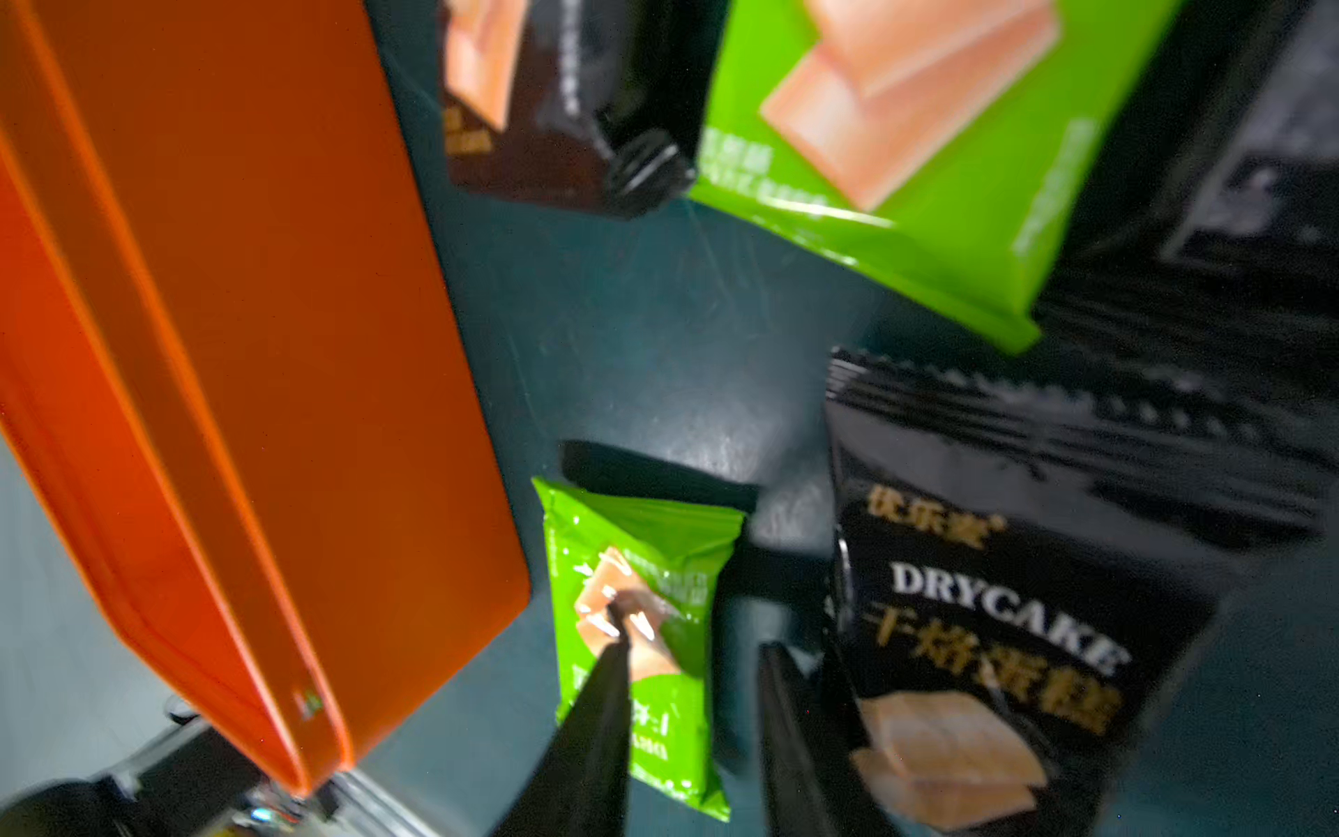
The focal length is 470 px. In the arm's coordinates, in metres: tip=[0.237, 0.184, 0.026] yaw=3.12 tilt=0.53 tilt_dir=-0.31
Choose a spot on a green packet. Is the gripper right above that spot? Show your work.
Green packet: at (653, 552)
Going straight down, the gripper lands at: (685, 667)
Offset right in the picture ≈ -0.008 m
Offset up in the picture ≈ 0.024 m
Picture right, in the arm's axes = (cos(yaw), sin(yaw)) = (cos(3.12), sin(3.12)) = (-1.000, 0.022)
Picture up, in the arm's axes = (-sin(yaw), cos(yaw)) = (-0.022, -1.000)
Move = offset right × picture right + offset up × picture up = -0.008 × (-1.000, 0.022) + 0.024 × (-0.022, -1.000) = (0.007, -0.024) m
Goal = tip + move = (0.237, 0.184) + (0.007, -0.024) = (0.244, 0.160) m
Length of the move = √(0.007² + (-0.024)²) = 0.025 m
Lined up (within 0.02 m)? 0.025 ≥ 0.02, so no
